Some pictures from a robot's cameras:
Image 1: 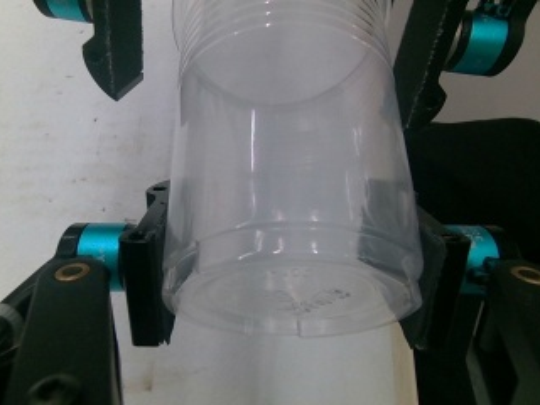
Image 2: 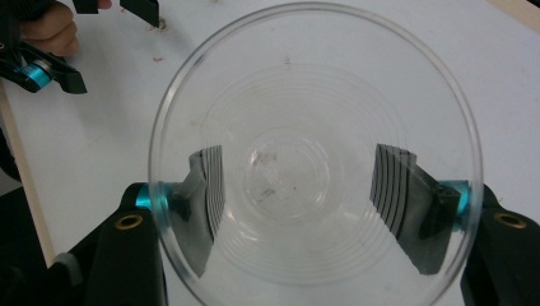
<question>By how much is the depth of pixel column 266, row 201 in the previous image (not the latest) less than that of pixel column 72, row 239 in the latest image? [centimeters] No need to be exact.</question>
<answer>14</answer>
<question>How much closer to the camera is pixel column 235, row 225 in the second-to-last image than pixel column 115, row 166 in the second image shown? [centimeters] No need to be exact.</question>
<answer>17</answer>
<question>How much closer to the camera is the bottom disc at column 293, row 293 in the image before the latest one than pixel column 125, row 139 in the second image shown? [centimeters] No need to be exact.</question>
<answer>17</answer>
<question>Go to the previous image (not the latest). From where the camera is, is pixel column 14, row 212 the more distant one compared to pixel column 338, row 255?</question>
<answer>Yes</answer>
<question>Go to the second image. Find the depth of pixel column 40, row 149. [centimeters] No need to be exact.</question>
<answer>25</answer>
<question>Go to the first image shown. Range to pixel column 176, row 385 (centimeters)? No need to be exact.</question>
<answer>21</answer>
